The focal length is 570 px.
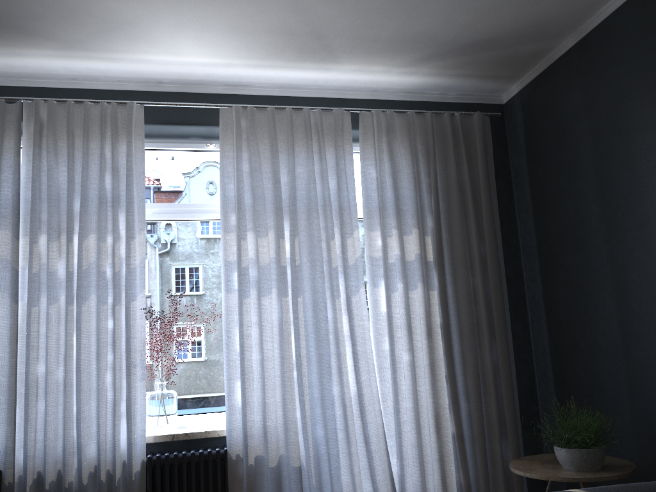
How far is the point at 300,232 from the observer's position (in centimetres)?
348

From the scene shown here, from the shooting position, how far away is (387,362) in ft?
11.3

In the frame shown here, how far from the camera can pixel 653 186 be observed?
2797 millimetres

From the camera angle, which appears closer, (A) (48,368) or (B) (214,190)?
(A) (48,368)

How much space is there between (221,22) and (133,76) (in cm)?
83

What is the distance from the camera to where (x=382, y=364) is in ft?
11.3

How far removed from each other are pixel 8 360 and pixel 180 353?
95cm

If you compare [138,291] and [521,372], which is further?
[521,372]

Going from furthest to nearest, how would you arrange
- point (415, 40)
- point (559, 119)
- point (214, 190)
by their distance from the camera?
point (214, 190), point (559, 119), point (415, 40)

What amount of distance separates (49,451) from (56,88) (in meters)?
2.13

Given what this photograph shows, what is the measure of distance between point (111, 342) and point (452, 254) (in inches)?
83.6

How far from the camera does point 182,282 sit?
12.0ft

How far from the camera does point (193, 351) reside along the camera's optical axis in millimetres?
3600

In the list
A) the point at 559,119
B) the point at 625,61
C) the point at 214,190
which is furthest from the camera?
the point at 214,190

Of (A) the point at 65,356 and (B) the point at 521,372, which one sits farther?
(B) the point at 521,372

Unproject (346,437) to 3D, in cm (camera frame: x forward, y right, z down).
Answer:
(327, 11, 105)

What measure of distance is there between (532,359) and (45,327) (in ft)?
9.95

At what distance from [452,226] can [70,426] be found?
2.52 metres

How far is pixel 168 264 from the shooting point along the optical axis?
12.0 ft

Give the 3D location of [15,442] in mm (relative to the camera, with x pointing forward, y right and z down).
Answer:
(2956, -1625, 978)

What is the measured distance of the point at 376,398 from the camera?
133 inches

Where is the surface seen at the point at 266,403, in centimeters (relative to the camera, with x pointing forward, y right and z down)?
(322, -35, 84)

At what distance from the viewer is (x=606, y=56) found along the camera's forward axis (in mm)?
3094
